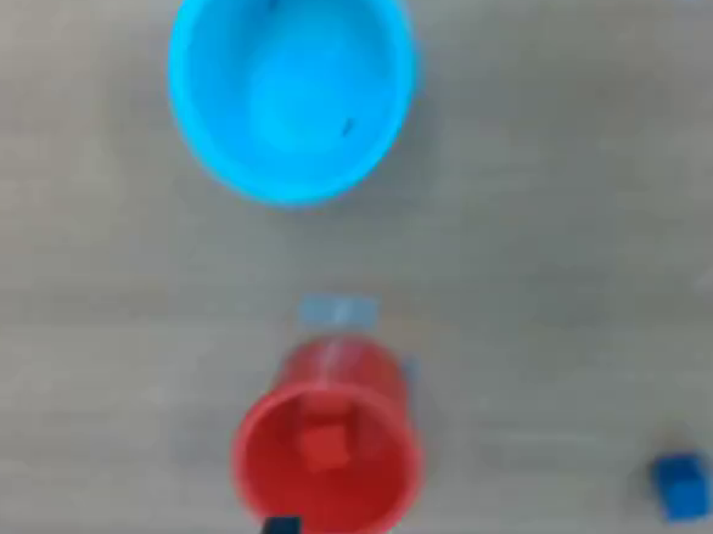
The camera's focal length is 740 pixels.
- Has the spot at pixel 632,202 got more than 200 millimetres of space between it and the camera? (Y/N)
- Y
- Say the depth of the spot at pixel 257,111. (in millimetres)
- 370 millimetres
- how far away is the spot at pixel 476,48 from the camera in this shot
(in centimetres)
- 36.1 centimetres
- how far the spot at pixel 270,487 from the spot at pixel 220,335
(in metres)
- 0.090 metres
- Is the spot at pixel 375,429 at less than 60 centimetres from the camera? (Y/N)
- Y
